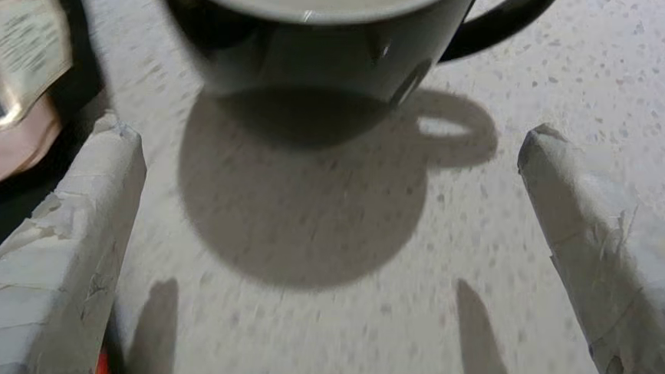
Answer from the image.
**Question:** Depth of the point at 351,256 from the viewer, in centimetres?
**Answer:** About 17.7 centimeters.

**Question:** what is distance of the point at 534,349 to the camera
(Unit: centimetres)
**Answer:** About 17.3 centimeters.

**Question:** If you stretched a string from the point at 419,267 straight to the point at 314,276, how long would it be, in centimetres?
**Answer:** About 3.8 centimeters.

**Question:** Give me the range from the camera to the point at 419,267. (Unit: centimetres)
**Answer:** About 17.8 centimeters.

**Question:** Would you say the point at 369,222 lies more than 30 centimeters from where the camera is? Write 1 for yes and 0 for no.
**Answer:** 0

